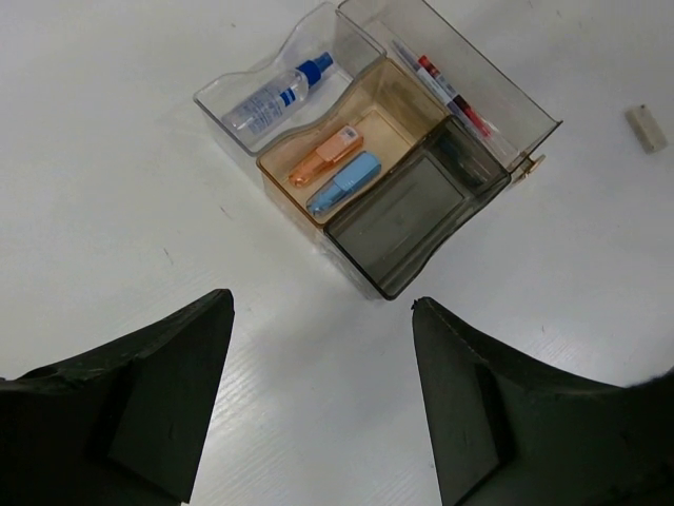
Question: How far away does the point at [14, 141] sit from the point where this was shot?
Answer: 38.1 centimetres from the camera.

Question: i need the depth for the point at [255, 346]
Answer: 36.4 centimetres or so.

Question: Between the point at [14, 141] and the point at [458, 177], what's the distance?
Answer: Approximately 42.7 centimetres.

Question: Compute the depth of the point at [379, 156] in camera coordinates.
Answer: 42.0 centimetres from the camera.

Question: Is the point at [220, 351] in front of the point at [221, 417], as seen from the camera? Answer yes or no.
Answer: Yes

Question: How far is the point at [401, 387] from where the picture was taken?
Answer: I'd say 37.1 centimetres.

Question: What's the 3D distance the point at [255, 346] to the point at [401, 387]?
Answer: Approximately 13.6 centimetres.

